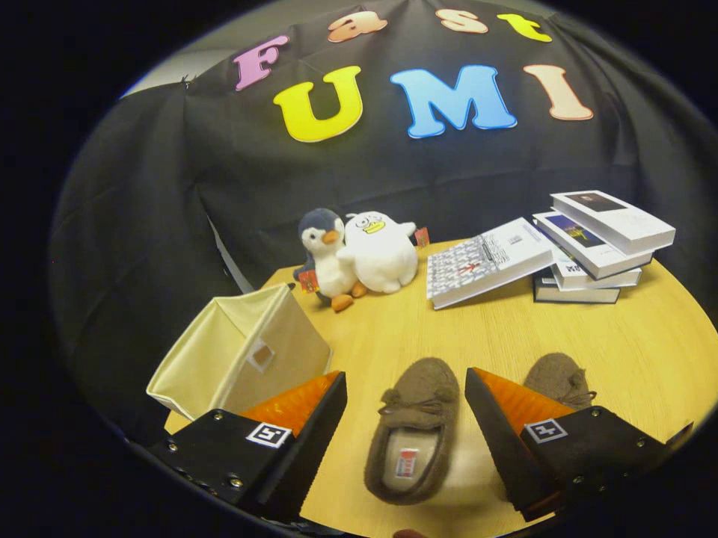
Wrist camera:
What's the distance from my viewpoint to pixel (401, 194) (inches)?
From the viewpoint of this photo, pixel (401, 194) is 29.7 inches away.
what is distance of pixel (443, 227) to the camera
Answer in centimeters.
The depth of pixel (443, 227) is 77.7 centimeters.
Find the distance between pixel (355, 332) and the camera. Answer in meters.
Seen from the camera, pixel (355, 332) lies at a depth of 0.453 meters.
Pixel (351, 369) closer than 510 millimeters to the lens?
Yes.
